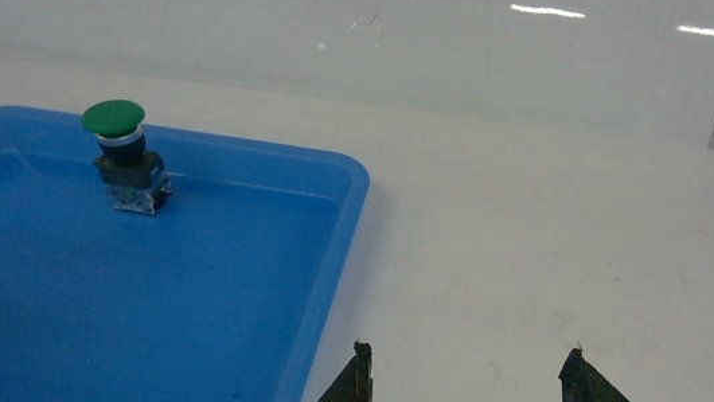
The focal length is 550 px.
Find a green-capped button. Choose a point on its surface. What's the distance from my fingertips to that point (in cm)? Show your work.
Where the fingertips would meet: pixel (466, 379), depth: about 10.1 cm
Green-capped button: pixel (113, 118), depth: about 34.9 cm
Forward = object depth - fingertip depth = 34.9 - 10.1 = 24.8 cm
Right of the fingertips: about -20.6 cm
Down from the fingertips: about -11.2 cm
Straight-line distance = sqrt(forward^2 + right^2 + down^2) = sqrt(24.8^2 + (-20.6)^2 + (-11.2)^2) = 34.1 cm
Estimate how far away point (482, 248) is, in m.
0.41
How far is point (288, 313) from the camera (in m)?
0.34
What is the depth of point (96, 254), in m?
0.37
